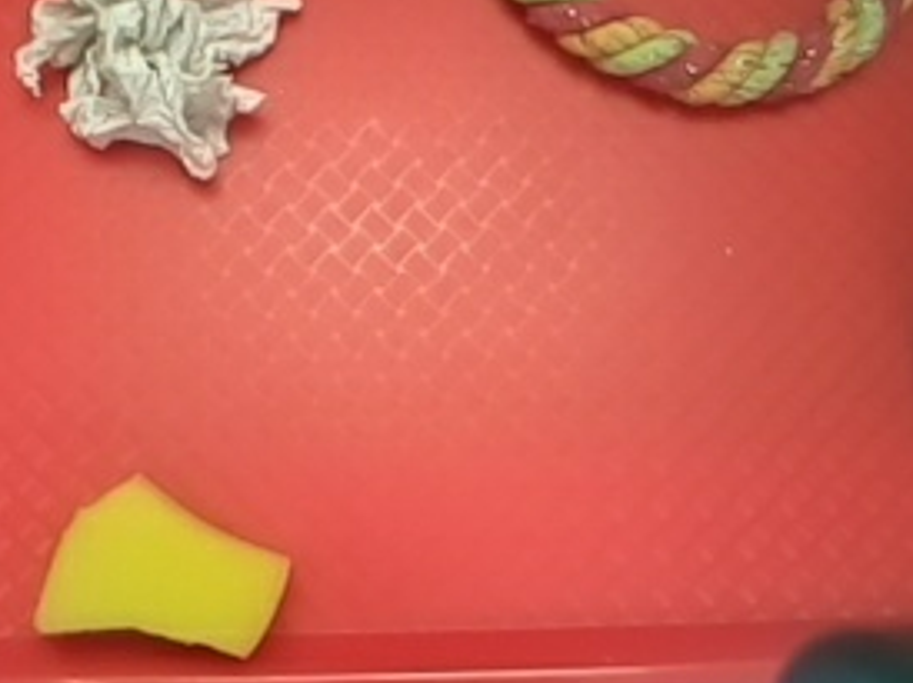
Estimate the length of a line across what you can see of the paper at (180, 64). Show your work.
True span ≈ 6.8 cm
Endpoints: (34, 5), (262, 98)
Span in the image = √((262 − 34)² + (98 − 5)²) = 246 px
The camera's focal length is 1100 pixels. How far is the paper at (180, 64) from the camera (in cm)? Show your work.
Distance from the camera = focal length × true span / span in the image = 1100 × 6.8 / 246 = 30.4 cm
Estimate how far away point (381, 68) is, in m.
0.301
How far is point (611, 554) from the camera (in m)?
0.290
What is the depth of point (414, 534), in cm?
28.9
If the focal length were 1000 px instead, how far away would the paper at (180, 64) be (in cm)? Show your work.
Distance from the camera = focal length × true span / span in the image = 1000 × 6.8 / 246 = 27.6 cm
